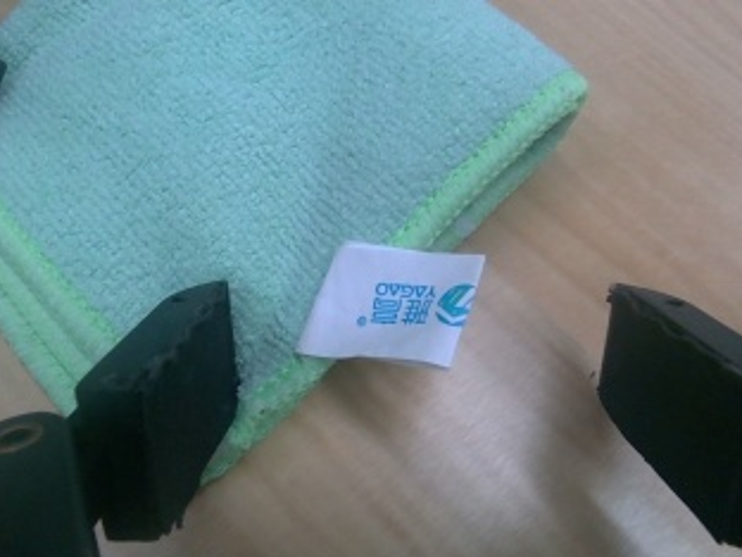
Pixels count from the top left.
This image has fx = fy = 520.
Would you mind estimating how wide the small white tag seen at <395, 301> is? 2.5 cm.
